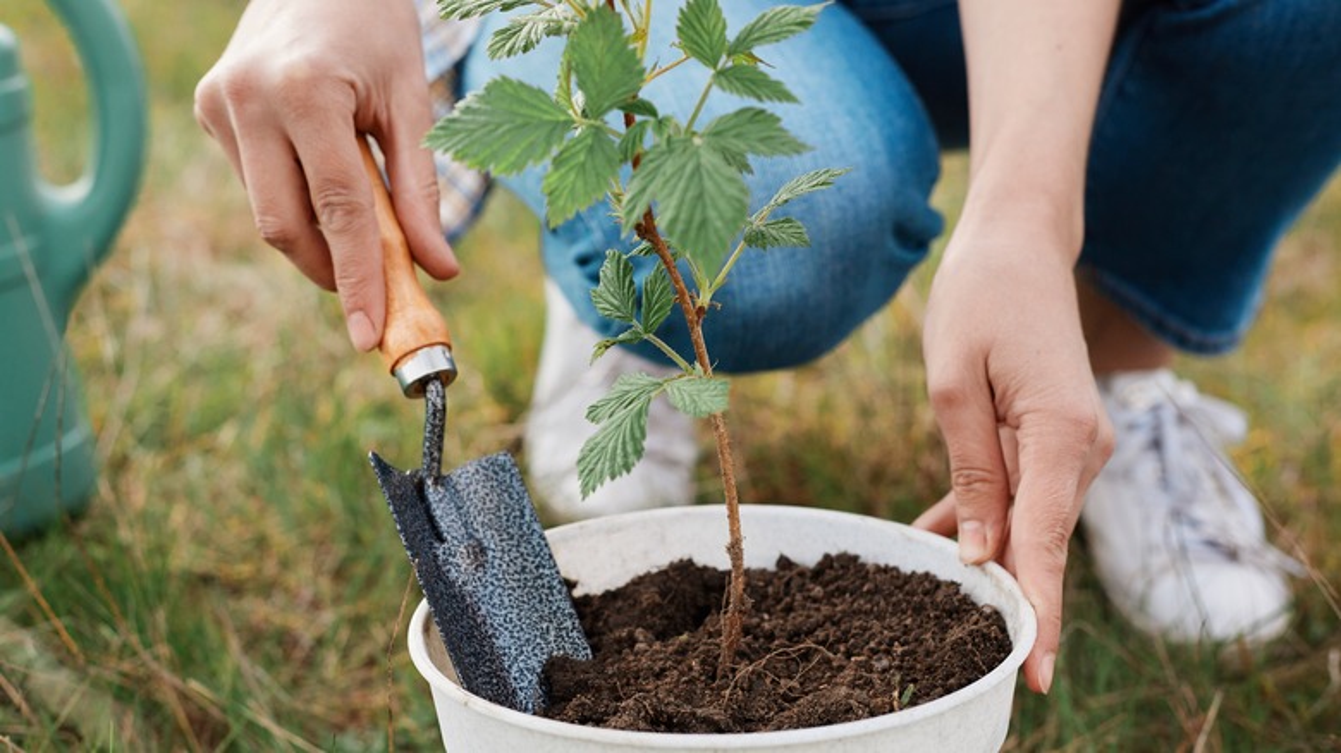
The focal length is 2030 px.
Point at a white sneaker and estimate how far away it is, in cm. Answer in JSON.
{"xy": [1181, 518], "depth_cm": 108.4}
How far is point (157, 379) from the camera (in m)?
1.279
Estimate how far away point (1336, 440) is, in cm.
123.4
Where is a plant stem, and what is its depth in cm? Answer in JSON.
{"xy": [722, 449], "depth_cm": 68.3}
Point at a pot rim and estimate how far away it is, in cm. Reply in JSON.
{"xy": [748, 736], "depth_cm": 60.4}
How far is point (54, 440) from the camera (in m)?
1.102
